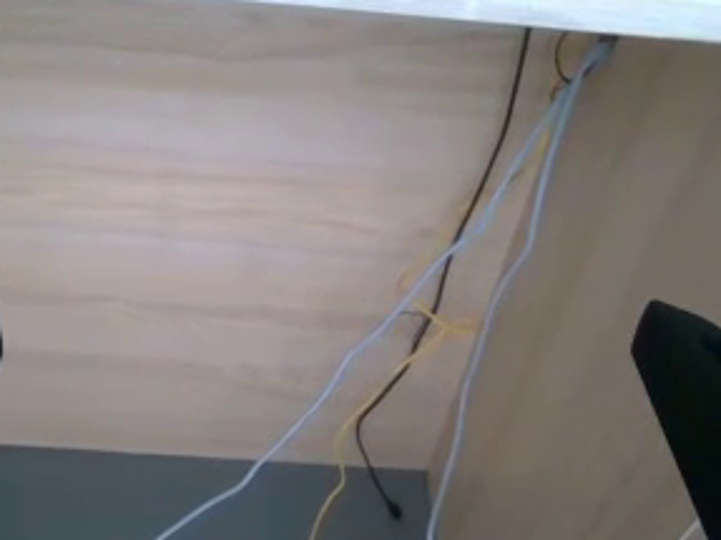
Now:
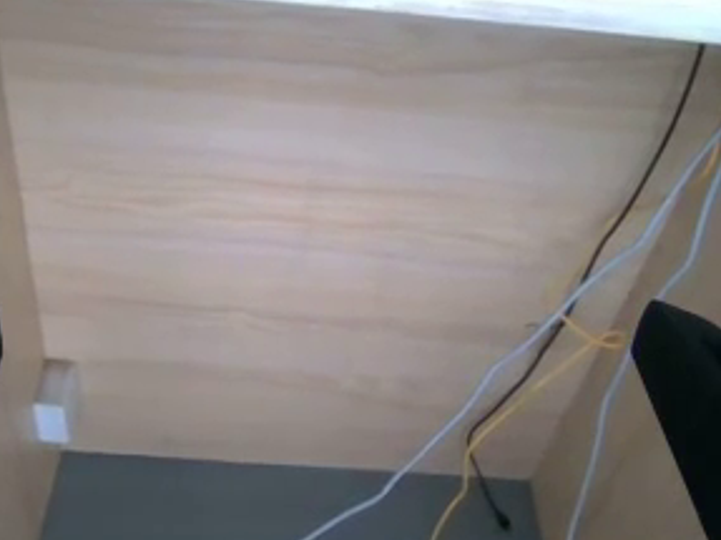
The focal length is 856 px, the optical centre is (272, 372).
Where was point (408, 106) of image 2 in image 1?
[248, 93]
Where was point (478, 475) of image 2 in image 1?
[367, 465]
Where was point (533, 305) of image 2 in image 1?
[404, 293]
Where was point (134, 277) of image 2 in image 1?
[4, 266]
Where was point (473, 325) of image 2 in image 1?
[347, 314]
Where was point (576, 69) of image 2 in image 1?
[409, 54]
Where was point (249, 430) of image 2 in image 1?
[141, 421]
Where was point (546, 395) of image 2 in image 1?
[429, 385]
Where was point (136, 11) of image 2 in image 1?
out of view
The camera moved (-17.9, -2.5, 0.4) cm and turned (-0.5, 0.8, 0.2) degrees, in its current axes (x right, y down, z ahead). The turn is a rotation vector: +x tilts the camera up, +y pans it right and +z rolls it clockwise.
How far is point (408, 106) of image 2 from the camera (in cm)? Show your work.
In image 1: (248, 93)
Lens distortion: small
With the camera's turn undone = (248, 93) rotated by (0.5, -0.8, -0.2) degrees = (235, 85)
Parallax in x = 235 - 408 = -173 px
Pixels from centre = 235 - 272 = -37 px
Depth = (focal length * move right - pixels from centre * move ahead) / parallax = (856 * (-17.9) - (-37) * 0.4) / (-173) = (-15322.4 - (-14.8)) / (-173) = -15307.6 / (-173) = 88.5 cm
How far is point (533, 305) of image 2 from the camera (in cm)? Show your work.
In image 1: (404, 293)
Lens distortion: small
With the camera's turn undone = (404, 293) rotated by (0.5, -0.8, -0.2) degrees = (392, 285)
Parallax in x = 392 - 533 = -141 px
Pixels from centre = 392 - 272 = 120 px
Depth = (focal length * move right - pixels from centre * move ahead) / parallax = (856 * (-17.9) - 120 * 0.4) / (-141) = (-15322.4 - 48) / (-141) = -15370.4 / (-141) = 109.0 cm
